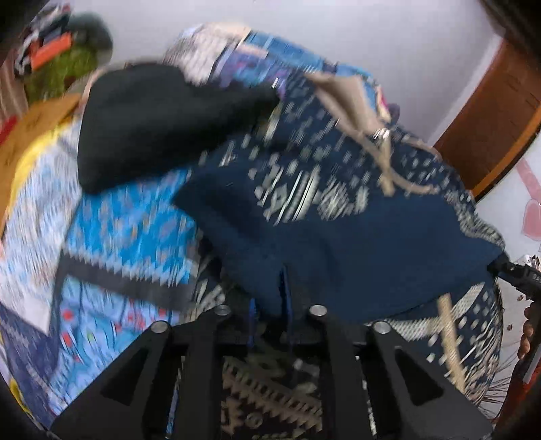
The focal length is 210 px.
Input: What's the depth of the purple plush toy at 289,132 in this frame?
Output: purple plush toy not visible
Input: Locate the black garment with one point.
Output: 153,122
